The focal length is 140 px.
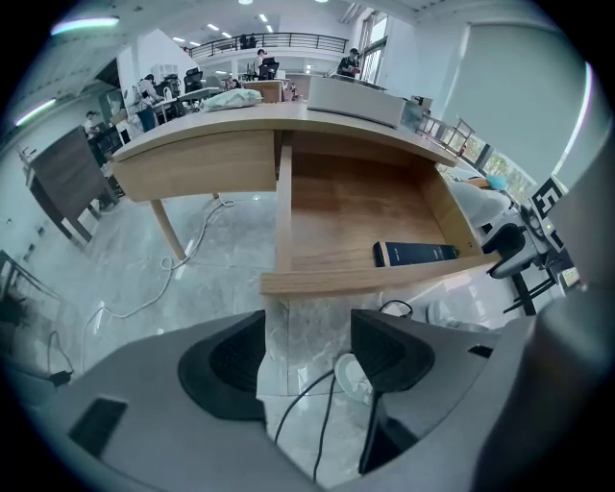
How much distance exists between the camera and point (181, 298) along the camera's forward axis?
407mm

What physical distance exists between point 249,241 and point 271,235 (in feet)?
0.318

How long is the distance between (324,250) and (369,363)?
5.85 inches

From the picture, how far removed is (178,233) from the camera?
578mm

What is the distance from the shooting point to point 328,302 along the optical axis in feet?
1.533

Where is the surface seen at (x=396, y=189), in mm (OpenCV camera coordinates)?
(200, -120, 290)

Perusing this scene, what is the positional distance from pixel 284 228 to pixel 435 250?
251mm

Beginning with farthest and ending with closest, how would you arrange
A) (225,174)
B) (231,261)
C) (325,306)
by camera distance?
(231,261) → (325,306) → (225,174)

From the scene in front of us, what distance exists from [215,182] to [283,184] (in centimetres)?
17.7

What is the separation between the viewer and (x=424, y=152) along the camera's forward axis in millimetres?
196

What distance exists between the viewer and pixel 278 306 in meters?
0.445

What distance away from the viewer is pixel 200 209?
682 millimetres

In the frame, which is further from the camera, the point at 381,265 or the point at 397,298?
the point at 397,298

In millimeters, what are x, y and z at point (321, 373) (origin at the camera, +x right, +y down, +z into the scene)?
(38, 375, 331)

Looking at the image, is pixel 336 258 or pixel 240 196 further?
pixel 240 196

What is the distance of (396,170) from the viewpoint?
1.067 feet

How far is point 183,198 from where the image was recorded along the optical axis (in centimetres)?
73.7

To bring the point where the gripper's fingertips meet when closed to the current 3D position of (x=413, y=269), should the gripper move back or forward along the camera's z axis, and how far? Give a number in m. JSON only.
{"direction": "forward", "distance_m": 0.025}

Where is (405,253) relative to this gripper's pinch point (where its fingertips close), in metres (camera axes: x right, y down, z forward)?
(0.137, -0.037, 0.081)

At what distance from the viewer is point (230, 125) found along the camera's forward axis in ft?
0.530

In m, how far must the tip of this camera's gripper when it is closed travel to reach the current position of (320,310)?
0.380

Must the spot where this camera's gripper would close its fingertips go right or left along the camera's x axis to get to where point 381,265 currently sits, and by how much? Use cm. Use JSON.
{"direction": "right", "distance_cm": 9.2}

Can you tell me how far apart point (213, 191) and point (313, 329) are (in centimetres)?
45.5

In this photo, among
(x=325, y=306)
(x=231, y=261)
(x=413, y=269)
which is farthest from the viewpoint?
(x=231, y=261)

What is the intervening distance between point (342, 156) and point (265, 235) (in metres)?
0.437

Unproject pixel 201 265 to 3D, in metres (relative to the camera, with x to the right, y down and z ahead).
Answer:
(-0.423, 0.092, 0.496)

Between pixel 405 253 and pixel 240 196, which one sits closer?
pixel 405 253
